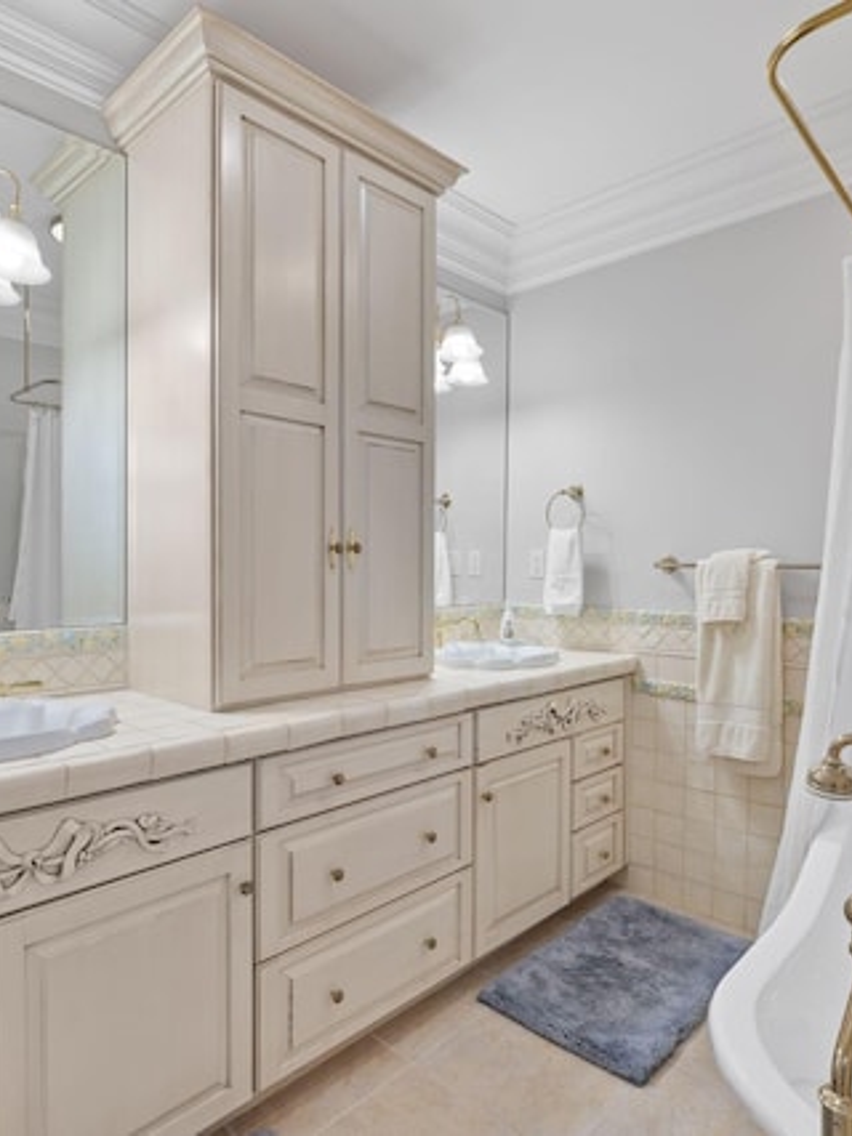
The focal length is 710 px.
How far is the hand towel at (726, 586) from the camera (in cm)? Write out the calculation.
Edge pixels: (730, 549), (730, 624)
Physical span ~ 24.5 cm
Apparent span = 624 - 549 = 75 px
Distance from the camera = focal length * physical span / apparent span = 710 * 24.5 / 75 = 231.9 cm
